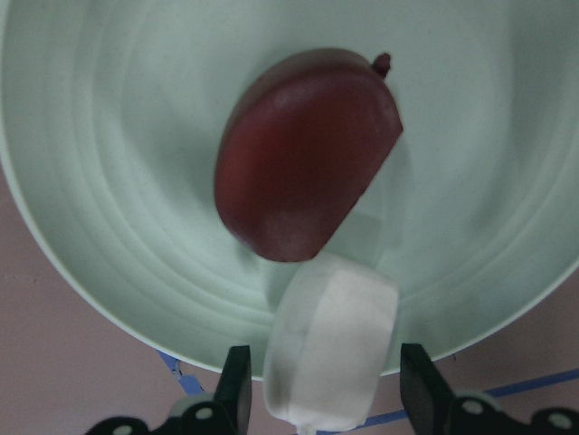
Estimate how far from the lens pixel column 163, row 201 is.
Somewhere near 15.7 cm.
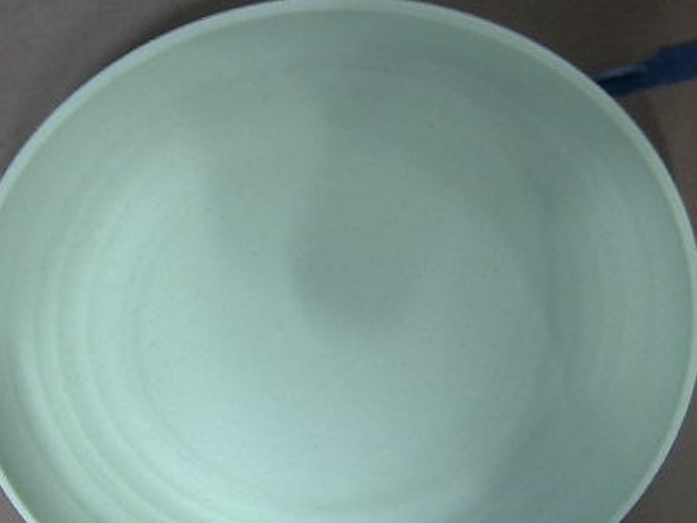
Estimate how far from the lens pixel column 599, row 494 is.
Somewhere near 24.4 cm.
